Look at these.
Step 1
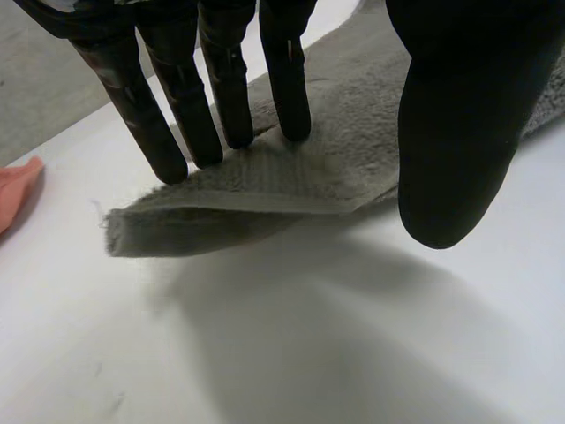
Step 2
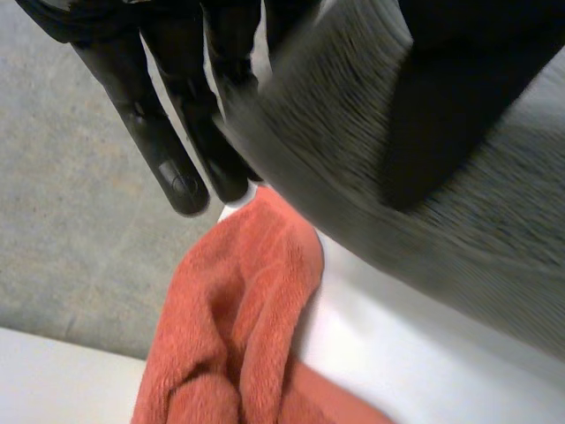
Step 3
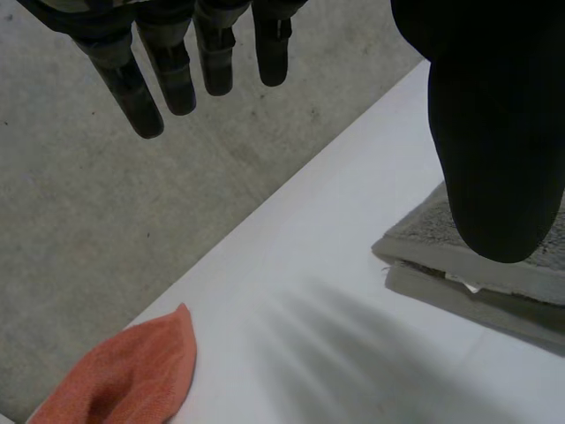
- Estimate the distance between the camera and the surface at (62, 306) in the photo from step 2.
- Roughly 51.8 centimetres
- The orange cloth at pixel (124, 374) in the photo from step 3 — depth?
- Roughly 39.0 centimetres
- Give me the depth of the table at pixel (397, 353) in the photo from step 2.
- Roughly 16.4 centimetres
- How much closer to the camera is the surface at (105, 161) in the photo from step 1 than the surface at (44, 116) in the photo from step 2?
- 10.3 centimetres
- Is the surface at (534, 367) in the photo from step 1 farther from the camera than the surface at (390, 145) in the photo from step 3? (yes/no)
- No
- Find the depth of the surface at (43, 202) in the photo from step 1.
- Roughly 33.8 centimetres
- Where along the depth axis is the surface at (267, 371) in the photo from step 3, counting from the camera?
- Roughly 28.9 centimetres
